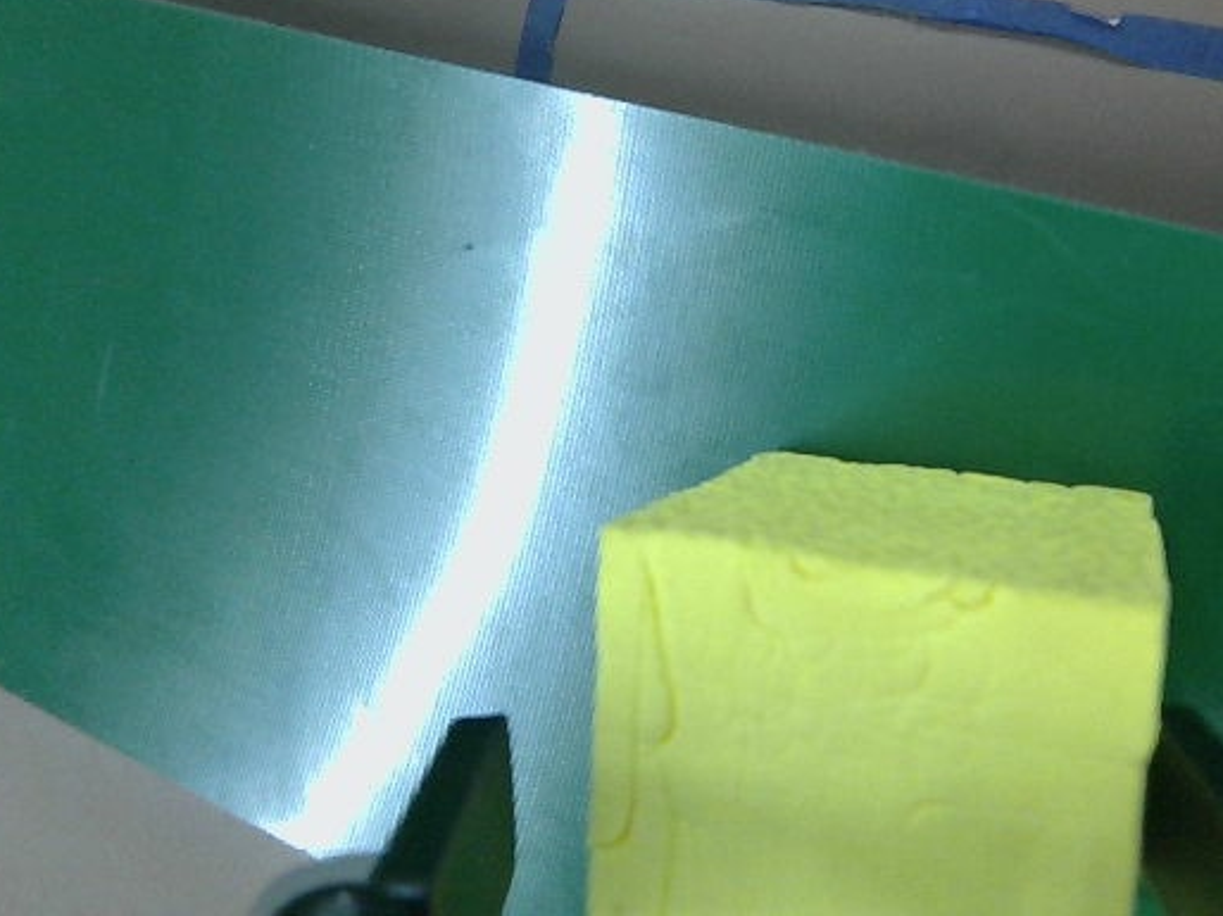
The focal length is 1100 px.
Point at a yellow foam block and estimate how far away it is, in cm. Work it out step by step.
Position in the image: (872, 705)
Edge pixels: (596, 680), (1159, 700)
Apparent size = √((1159 - 596)² + (700 - 680)²) = 563 px
Real size ≈ 6.4 cm
Depth = focal length × real size / apparent size = 1100 × 6.4 / 563 = 12.5 cm
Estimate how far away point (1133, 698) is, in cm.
11.7
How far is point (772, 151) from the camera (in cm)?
17.3
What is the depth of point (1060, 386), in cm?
15.9
